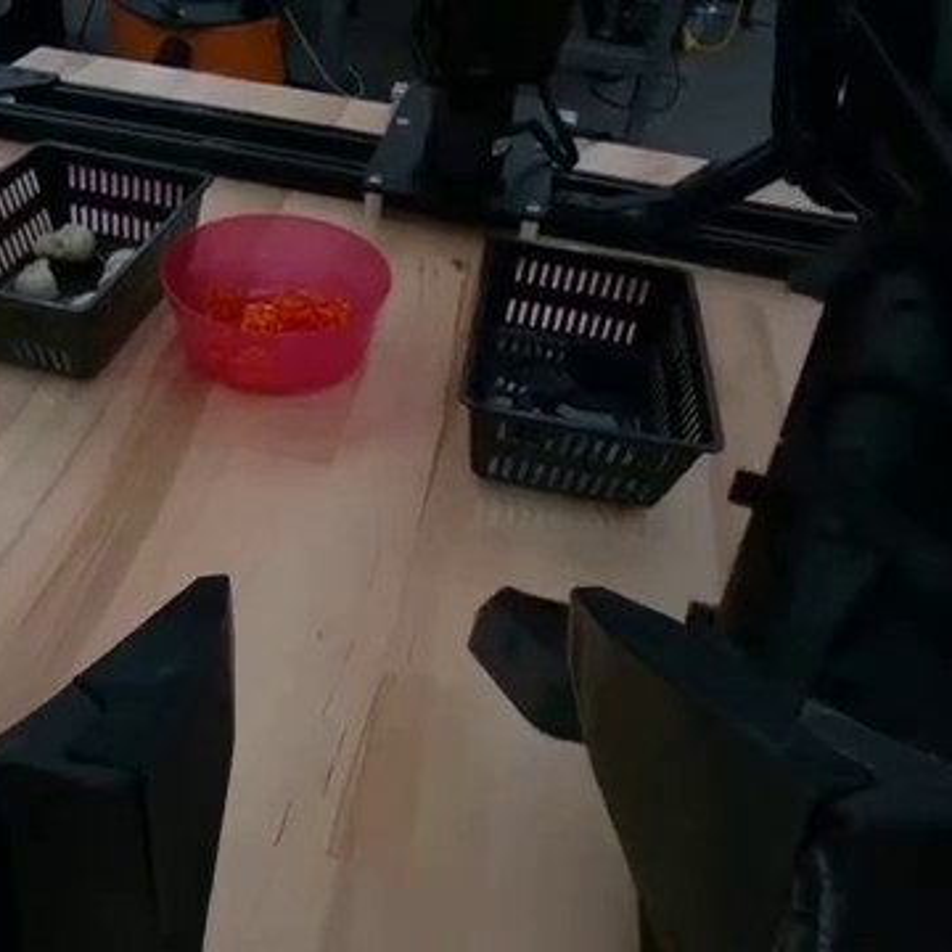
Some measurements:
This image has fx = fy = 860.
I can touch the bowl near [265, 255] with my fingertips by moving 3.0 inches to the left, 0.4 inches up and 16.7 inches forward.
